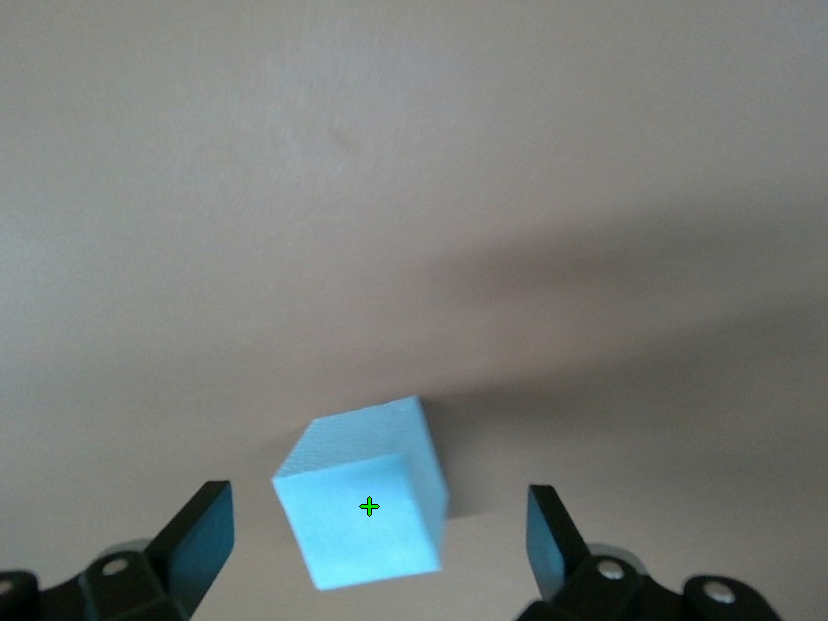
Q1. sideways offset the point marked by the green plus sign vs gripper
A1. Left 0.3 inches

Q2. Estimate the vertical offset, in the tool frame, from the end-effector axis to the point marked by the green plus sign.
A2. Down 1.0 inches

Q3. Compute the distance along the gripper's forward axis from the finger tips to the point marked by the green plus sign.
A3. 1.6 inches

